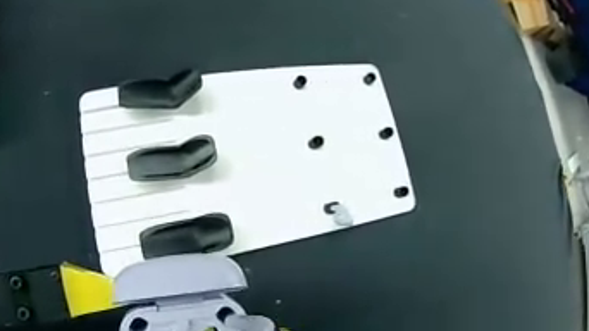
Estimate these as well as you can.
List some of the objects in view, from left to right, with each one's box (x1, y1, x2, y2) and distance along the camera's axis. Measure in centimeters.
white perforated board: [79, 64, 415, 276], 32.4 cm
black plastic handle: [119, 69, 203, 109], 27.9 cm
black plastic handle: [127, 134, 217, 183], 27.0 cm
black plastic handle: [140, 214, 234, 259], 26.3 cm

